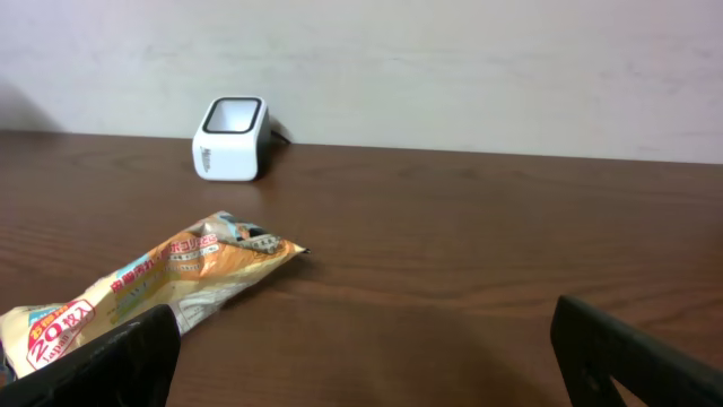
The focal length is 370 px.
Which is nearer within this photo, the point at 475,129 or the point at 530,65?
the point at 530,65

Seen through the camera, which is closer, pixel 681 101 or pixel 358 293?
pixel 358 293

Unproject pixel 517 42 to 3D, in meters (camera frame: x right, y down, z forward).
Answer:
(0.220, -0.220, 0.502)

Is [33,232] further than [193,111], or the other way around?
[193,111]

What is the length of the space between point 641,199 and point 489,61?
26.8cm

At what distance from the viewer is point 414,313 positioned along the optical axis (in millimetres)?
306

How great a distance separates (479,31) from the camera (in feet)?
1.641

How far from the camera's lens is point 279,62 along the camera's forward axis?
21.92 inches

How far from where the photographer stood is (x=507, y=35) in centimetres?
49.9

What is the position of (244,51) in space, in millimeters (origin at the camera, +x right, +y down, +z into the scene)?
(-173, -229, 554)

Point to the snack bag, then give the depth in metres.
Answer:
[148,277], 0.272 metres

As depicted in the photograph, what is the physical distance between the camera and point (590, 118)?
0.544 m

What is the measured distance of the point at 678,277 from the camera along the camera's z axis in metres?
0.341

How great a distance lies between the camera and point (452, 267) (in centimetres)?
35.5

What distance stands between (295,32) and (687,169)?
0.613 m

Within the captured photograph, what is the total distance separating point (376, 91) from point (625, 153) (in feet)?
1.307

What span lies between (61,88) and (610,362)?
0.823 meters

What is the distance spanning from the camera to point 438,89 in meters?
0.549
